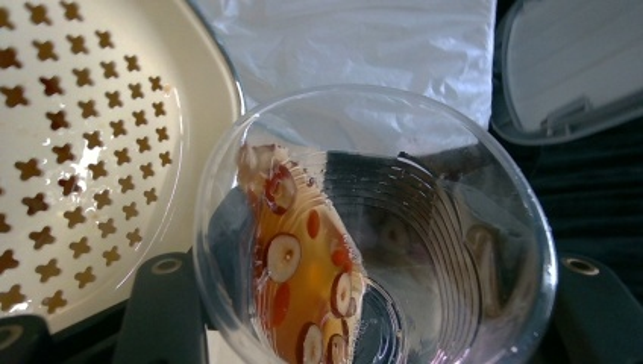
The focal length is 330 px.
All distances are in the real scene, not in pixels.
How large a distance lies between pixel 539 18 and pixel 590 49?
0.213ft

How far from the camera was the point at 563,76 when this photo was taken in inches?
9.77

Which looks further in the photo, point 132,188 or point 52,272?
point 132,188

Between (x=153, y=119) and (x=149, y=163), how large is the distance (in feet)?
0.064

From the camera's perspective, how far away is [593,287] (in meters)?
0.064

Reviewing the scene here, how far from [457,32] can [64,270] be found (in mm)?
197

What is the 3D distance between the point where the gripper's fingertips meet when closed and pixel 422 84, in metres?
0.106

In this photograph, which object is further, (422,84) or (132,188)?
(422,84)

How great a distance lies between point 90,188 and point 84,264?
2.7cm

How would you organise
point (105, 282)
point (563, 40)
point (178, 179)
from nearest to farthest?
point (105, 282) → point (178, 179) → point (563, 40)

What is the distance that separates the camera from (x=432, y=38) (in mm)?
170

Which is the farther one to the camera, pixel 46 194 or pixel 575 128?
pixel 575 128

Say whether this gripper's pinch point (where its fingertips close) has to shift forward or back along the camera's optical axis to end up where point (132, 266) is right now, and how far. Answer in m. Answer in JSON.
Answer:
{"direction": "forward", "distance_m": 0.023}

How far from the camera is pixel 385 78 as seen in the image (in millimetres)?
186

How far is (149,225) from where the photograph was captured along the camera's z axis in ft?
0.467

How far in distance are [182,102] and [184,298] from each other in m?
0.117

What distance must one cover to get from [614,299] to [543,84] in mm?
253

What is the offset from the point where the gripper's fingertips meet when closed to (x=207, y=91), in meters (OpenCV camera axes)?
(-0.063, -0.049, 0.043)

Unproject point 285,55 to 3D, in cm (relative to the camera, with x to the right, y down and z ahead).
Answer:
(-2.0, -7.3, 19.0)

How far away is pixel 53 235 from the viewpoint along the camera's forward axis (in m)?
0.109

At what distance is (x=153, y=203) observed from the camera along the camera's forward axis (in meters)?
0.145

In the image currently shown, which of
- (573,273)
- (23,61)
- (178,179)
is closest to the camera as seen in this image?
(573,273)

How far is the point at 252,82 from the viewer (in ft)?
0.667

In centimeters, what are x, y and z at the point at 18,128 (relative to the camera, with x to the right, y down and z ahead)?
(-9.3, -1.7, 10.1)

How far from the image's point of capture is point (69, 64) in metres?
0.113

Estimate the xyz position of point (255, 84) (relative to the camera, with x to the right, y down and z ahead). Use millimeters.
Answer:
(-40, -60, 203)

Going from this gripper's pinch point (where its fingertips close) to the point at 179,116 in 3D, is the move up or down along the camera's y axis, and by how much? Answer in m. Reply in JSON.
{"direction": "up", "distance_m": 0.038}
